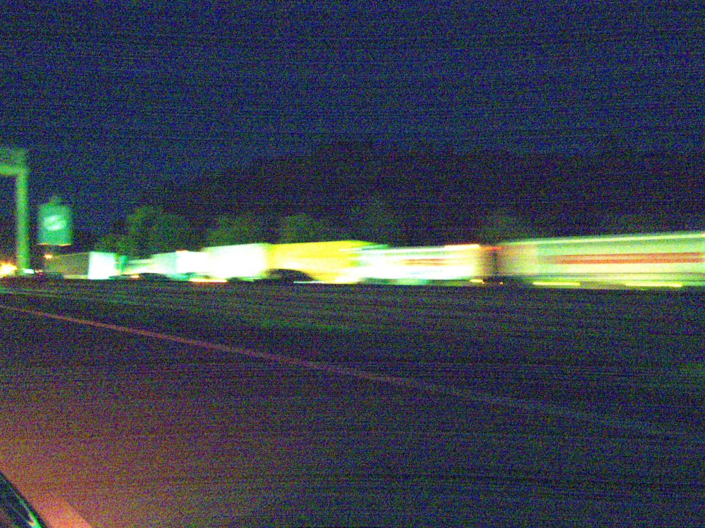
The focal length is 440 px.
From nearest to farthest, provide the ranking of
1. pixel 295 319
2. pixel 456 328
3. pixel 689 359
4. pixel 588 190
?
pixel 689 359
pixel 456 328
pixel 295 319
pixel 588 190

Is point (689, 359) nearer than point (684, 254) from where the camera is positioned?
Yes

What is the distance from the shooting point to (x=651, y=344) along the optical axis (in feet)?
17.2

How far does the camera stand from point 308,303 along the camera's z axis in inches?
349

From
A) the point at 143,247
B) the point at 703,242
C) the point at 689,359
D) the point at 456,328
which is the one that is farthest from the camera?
the point at 143,247

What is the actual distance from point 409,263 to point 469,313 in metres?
14.4

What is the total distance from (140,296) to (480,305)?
10886 millimetres

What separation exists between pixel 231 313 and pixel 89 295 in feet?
30.5

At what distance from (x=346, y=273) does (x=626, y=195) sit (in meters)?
49.8

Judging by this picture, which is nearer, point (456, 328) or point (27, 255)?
point (456, 328)

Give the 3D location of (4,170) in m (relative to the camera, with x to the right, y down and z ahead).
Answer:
(-20.23, -5.30, 25.16)

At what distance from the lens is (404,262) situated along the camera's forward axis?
21.2 meters

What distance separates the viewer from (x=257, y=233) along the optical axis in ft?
170

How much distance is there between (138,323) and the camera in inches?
470

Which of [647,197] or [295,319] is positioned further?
[647,197]

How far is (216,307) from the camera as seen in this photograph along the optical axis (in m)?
11.0

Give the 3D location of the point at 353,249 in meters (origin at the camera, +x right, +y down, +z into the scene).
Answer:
(0.04, -0.73, 23.35)

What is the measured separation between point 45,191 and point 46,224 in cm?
163

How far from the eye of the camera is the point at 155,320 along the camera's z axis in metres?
12.7

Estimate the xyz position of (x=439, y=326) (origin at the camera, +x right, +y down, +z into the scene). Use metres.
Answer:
(1.38, 0.97, 7.07)

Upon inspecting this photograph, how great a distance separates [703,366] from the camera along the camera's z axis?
4.88 metres

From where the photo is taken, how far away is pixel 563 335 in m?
5.81

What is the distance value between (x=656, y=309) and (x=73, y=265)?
2211 inches
